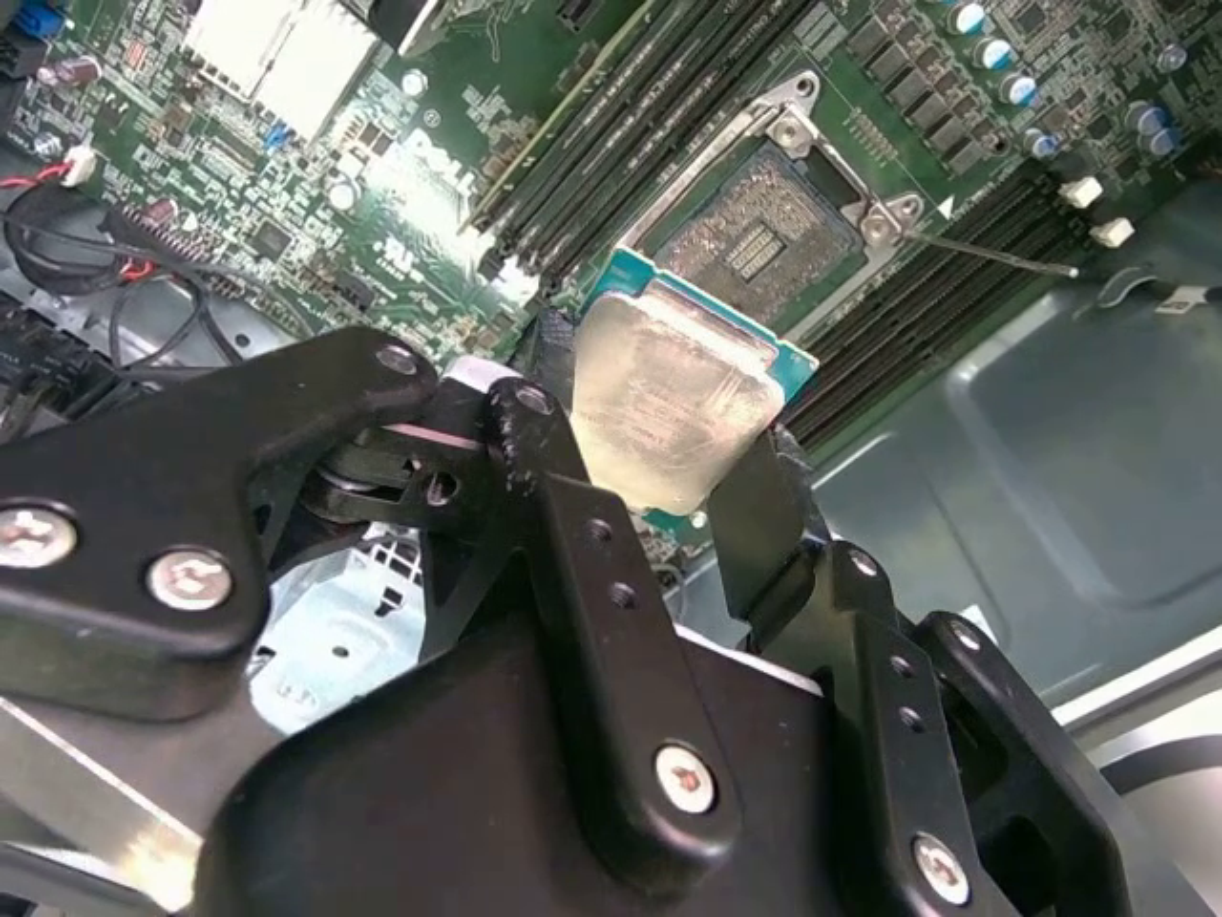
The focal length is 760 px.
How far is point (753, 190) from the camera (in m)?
0.255
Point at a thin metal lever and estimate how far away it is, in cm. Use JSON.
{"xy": [993, 251], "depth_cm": 26.5}
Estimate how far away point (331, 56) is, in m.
0.229
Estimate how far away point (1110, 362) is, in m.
0.243
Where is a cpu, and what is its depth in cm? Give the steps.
Location: (669, 392)
Endpoints: (572, 344), (746, 445)
Size in pixels = √((746 − 572)² + (445 − 344)²) = 201 px
Actual size ≈ 4.0 cm
Distance from the camera = focal length × actual size / size in pixels = 760 × 4.0 / 201 = 15.1 cm
